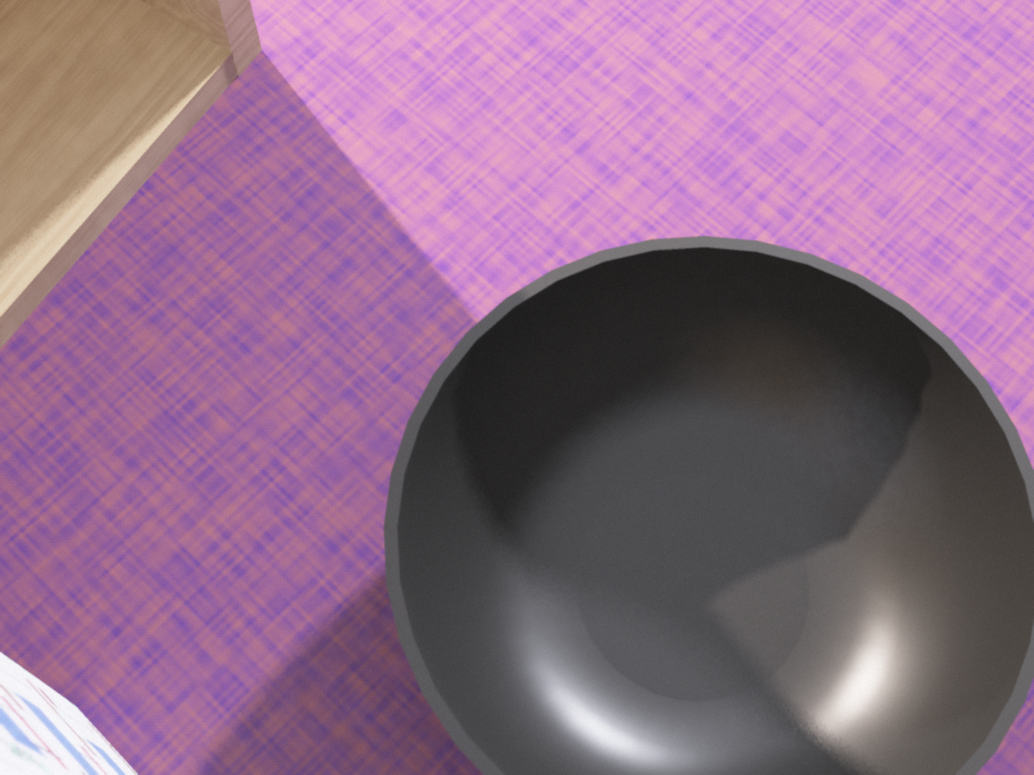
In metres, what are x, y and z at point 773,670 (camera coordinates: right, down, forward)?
(0.062, 0.068, 0.365)

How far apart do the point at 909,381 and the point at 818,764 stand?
0.093 metres

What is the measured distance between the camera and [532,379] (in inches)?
14.64

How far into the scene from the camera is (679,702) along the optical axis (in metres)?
0.362

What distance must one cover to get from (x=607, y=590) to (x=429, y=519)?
5.1 cm

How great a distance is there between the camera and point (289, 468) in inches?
15.27

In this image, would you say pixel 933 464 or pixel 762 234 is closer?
pixel 933 464

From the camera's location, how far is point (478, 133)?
42.6 cm

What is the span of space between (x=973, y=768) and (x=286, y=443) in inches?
7.24

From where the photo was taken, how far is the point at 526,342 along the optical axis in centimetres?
36.5

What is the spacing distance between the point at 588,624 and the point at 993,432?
0.105 metres

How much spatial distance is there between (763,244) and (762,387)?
4.2 centimetres

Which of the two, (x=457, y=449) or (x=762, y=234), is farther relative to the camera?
(x=762, y=234)

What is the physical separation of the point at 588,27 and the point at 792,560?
6.61 inches

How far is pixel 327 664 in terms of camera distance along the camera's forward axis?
36.9 cm

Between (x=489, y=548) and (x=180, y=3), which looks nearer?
(x=489, y=548)

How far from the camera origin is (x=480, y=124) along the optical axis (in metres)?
0.427

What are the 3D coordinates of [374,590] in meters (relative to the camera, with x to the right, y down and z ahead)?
(-0.035, 0.050, 0.376)

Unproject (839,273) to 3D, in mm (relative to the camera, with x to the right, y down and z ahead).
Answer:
(76, -27, 356)

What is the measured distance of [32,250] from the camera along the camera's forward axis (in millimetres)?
398

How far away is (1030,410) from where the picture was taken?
0.396 m
